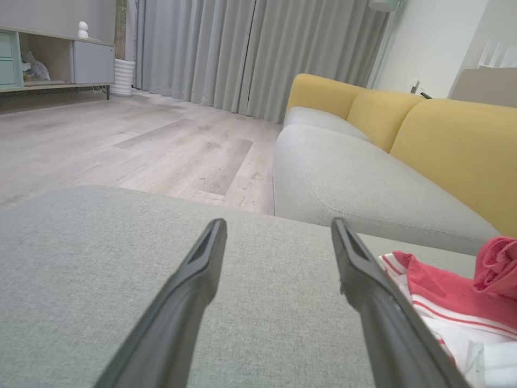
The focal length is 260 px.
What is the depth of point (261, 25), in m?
3.074
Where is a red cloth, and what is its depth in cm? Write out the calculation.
Position in the image: (507, 297)
Opposite edges: (479, 317), (507, 237)
Span in pixels = sqrt((507 - 479)^2 + (317 - 237)^2) = 85 px
Actual span: about 8.4 cm
Distance = focal length * actual span / span in pixels = 260 * 8.4 / 85 = 25.7 cm
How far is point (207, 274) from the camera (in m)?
0.079
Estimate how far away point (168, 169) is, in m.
1.372
